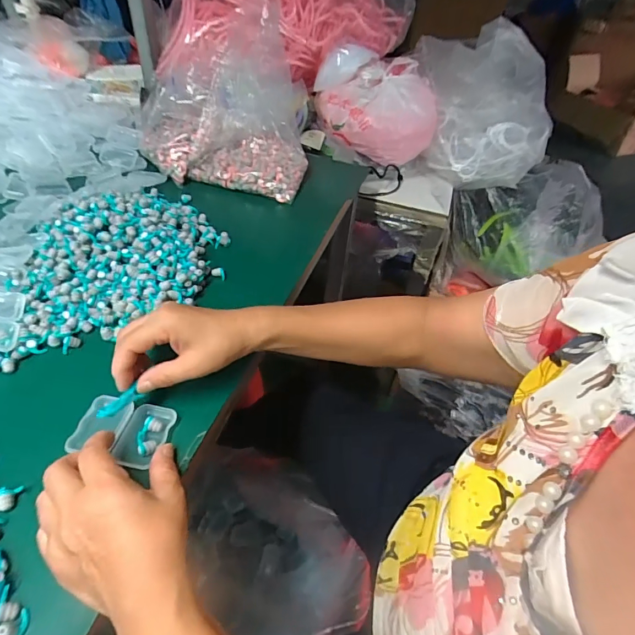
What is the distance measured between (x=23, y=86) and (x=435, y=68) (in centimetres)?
77.7

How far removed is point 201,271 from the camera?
1.588 ft

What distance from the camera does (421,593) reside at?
31.6 centimetres

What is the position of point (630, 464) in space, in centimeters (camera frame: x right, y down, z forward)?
(15.2, 7.1, 19.4)

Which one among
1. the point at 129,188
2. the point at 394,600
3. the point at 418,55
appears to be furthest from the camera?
the point at 418,55

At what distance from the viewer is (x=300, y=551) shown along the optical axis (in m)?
0.789

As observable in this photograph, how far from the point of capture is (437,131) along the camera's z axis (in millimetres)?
850

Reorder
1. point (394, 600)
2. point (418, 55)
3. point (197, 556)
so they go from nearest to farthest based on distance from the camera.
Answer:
point (394, 600) < point (197, 556) < point (418, 55)

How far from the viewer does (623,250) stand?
0.713ft

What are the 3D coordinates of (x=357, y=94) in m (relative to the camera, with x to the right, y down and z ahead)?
(0.078, -0.433, 0.770)

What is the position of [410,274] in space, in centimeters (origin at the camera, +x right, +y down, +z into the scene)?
(37.0, -17.3, 159.5)

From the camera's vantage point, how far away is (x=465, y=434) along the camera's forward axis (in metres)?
0.849

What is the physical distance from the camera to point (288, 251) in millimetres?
760

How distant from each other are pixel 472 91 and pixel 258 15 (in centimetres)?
45.9

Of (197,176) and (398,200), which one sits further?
(398,200)

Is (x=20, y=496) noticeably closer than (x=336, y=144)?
Yes

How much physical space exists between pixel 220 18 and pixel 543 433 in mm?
855

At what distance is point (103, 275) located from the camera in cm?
47.0

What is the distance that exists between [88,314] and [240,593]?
60.5cm

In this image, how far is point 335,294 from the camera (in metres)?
0.992

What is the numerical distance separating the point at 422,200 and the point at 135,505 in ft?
2.535

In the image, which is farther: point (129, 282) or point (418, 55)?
point (418, 55)

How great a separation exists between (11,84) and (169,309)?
0.676 m
